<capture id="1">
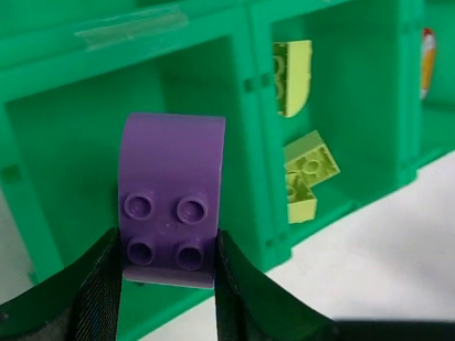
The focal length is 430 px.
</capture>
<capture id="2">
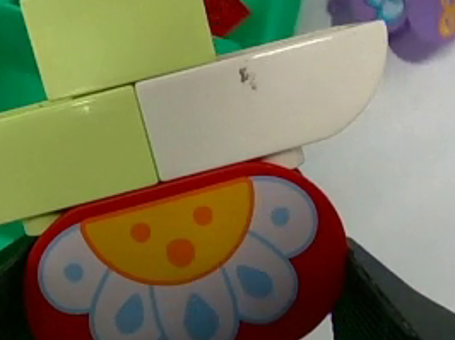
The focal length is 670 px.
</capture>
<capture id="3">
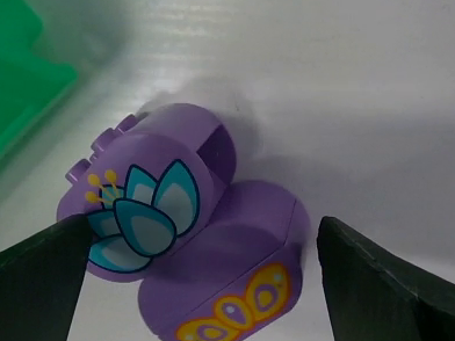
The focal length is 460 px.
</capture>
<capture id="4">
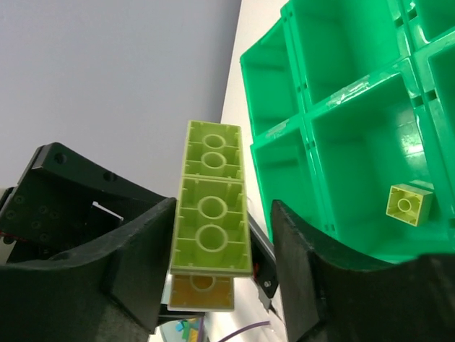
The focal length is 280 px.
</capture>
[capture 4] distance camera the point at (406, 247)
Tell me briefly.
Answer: 276 mm from the camera.
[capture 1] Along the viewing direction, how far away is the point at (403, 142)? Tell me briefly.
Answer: Estimated at 293 mm.
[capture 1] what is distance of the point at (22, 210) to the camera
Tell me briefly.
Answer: Around 152 mm.
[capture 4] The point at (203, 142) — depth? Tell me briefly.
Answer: The point at (203, 142) sits about 157 mm away.
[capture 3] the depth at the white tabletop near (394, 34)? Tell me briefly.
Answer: Looks like 134 mm.
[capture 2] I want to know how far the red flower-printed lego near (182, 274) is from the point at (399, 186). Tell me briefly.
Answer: The distance is about 318 mm.
